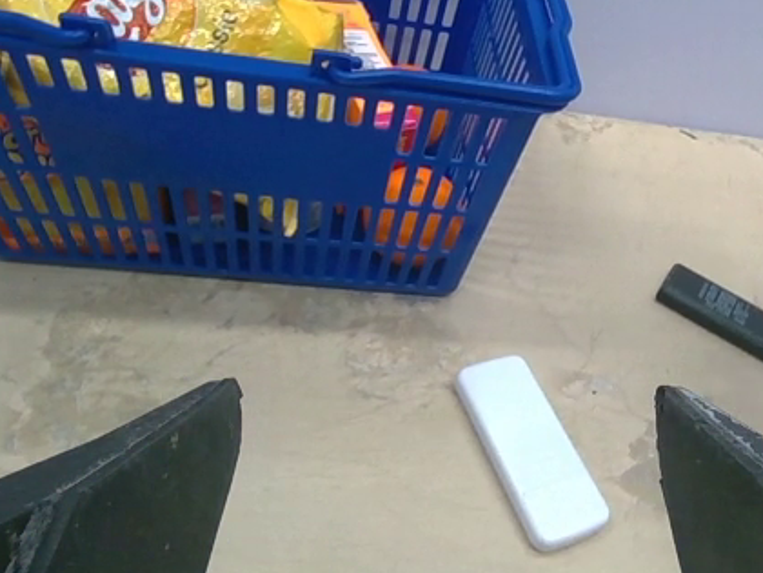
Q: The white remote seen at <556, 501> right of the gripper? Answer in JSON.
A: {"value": true}
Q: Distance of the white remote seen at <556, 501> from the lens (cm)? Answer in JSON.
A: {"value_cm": 43.2}
